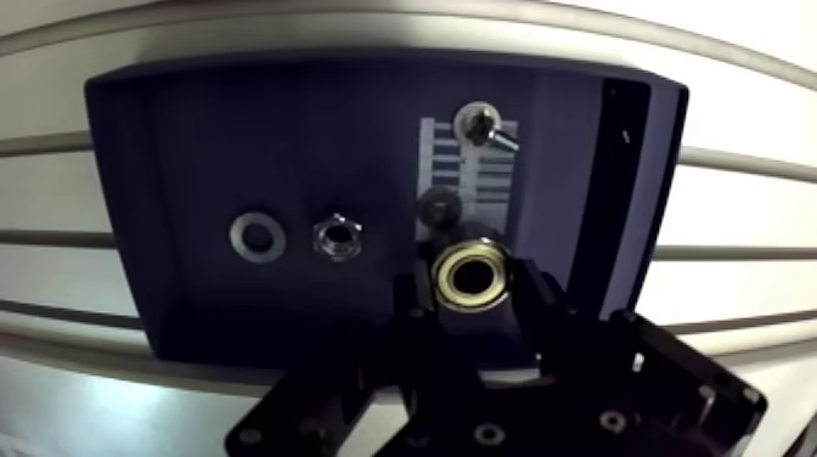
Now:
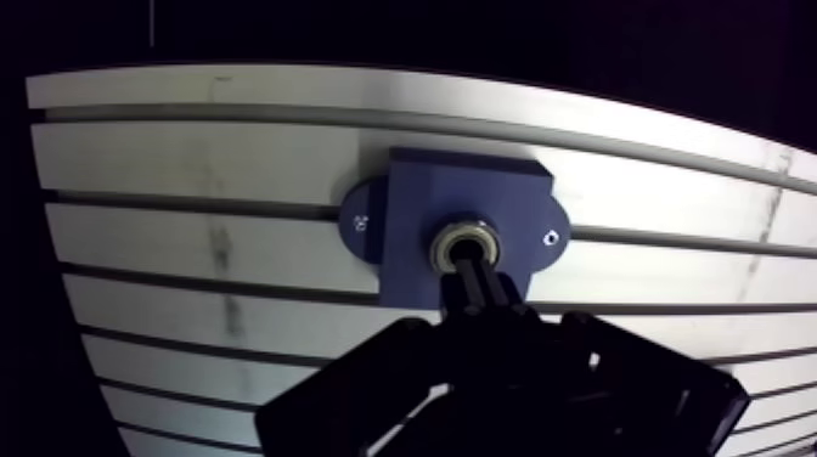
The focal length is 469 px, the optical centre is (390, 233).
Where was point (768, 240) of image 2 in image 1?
out of view
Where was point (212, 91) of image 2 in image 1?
out of view
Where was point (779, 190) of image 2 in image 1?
out of view
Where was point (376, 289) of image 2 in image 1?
out of view
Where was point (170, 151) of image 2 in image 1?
out of view
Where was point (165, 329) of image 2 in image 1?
out of view
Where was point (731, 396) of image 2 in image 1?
on the gripper
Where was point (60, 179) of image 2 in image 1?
out of view
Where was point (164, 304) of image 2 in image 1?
out of view
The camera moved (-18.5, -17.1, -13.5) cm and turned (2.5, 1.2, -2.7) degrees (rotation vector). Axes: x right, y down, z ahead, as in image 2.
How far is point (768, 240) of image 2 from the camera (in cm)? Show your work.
In image 1: out of view, so can't triangulate
Depth ≈ 24.4 cm
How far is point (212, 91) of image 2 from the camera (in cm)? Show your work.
In image 1: out of view, so can't triangulate
Depth ≈ 20.8 cm
